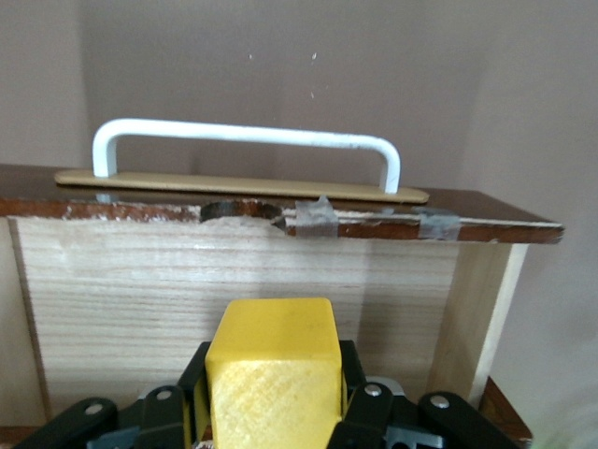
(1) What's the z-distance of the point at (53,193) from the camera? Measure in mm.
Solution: 163 millimeters.
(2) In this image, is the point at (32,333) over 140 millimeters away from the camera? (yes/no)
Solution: Yes.
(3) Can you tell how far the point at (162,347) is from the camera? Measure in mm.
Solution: 256 millimeters.
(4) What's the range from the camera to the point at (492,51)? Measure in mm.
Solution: 321 millimeters.
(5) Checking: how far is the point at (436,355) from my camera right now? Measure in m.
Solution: 0.275 meters.
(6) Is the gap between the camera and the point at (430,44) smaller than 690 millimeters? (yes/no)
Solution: Yes.
